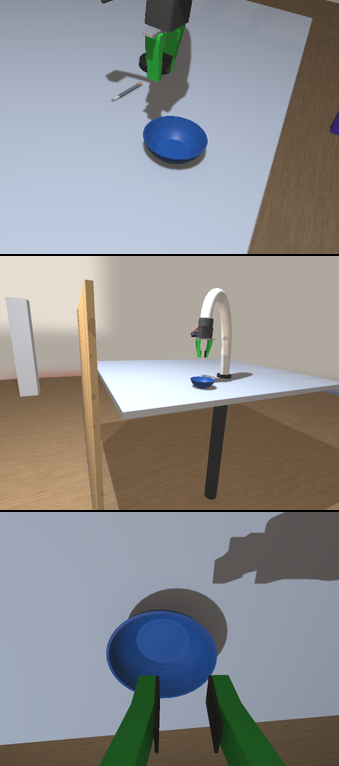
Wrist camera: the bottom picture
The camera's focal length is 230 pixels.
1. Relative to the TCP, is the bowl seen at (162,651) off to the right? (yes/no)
no
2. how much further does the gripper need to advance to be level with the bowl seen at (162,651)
approx. 0.138 m
